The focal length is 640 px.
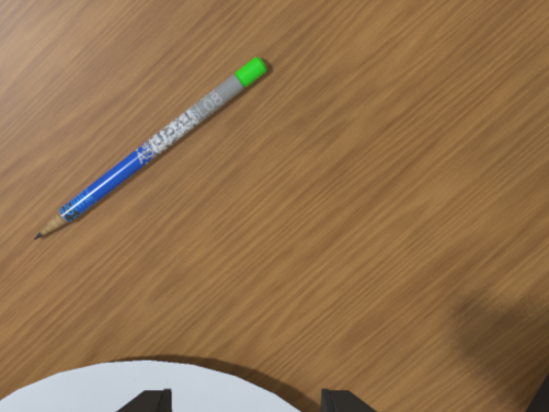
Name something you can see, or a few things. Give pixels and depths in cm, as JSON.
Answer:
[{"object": "pen", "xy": [157, 145], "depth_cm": 24.9}]

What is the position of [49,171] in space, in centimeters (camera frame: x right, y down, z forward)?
(-9.1, -1.4, 25.4)

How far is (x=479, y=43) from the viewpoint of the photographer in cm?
25.9

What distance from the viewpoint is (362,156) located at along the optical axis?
0.264 meters

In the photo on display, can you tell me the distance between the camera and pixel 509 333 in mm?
286

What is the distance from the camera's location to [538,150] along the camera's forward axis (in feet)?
0.886

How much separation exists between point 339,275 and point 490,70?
4.05 inches

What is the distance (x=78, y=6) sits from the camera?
24.3 centimetres

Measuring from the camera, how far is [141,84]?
0.823 ft

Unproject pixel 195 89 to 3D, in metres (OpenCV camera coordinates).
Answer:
(-0.031, -0.046, 0.253)

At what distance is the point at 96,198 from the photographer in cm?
25.2

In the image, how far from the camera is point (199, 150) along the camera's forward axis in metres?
0.258
